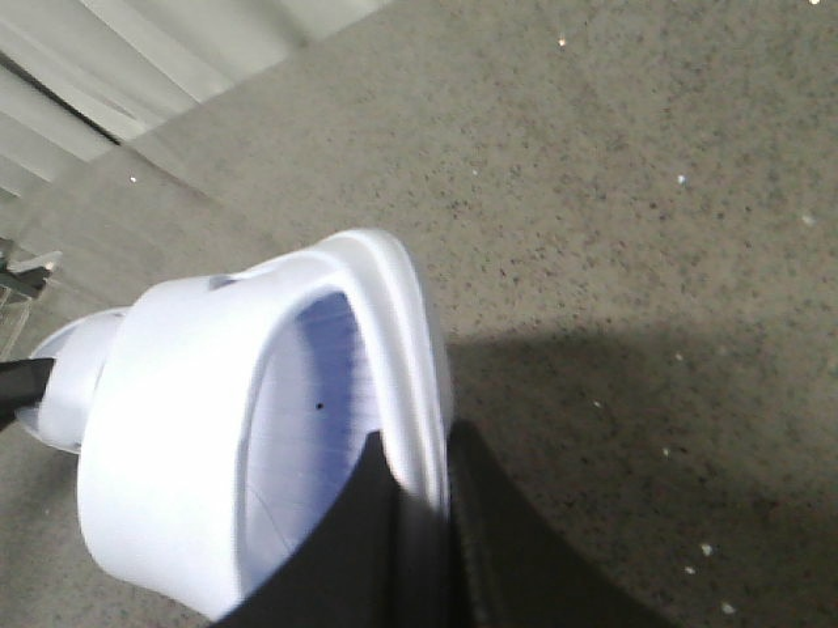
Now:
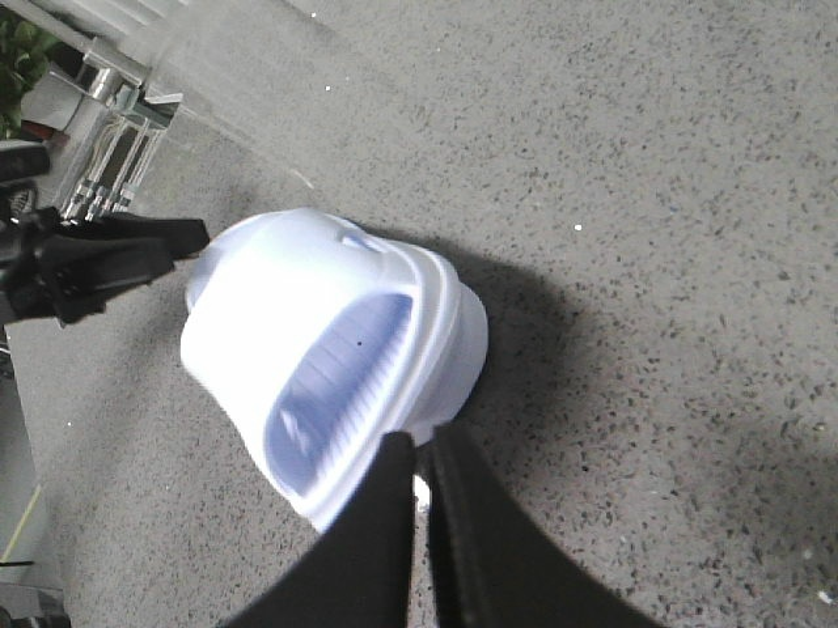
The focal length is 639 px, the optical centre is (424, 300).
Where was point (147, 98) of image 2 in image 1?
[10, 268]
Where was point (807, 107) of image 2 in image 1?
[637, 118]
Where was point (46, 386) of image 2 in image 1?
out of view
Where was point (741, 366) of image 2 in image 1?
[644, 266]
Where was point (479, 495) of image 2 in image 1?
on the gripper
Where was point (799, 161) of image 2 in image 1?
[642, 147]
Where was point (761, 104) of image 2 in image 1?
[608, 124]
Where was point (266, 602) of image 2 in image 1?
on the gripper
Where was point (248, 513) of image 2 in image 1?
hidden
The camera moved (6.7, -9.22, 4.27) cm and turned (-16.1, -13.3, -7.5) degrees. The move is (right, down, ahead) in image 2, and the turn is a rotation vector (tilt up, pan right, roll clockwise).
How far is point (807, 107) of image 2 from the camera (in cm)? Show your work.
In image 1: (637, 118)
Lens distortion: small
Corrected for the turn = (637, 118) rotated by (16.1, 13.3, 7.5) degrees = (908, -89)
Disparity in y = -89 − 107 = -196 px
Pixels from centre = -89 − 300 = -389 px
Depth = (focal length × move down − pixels from centre × move ahead) ÷ disparity = (639 × (-9.22) − (-389) × 4.27) ÷ (-196) = (-5891.58 − (-1661.03)) ÷ (-196) = -4230.55 ÷ (-196) = 21.6 cm
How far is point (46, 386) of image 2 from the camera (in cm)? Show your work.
In image 1: out of view, so can't triangulate
Depth by eye ≈ 76.8 cm
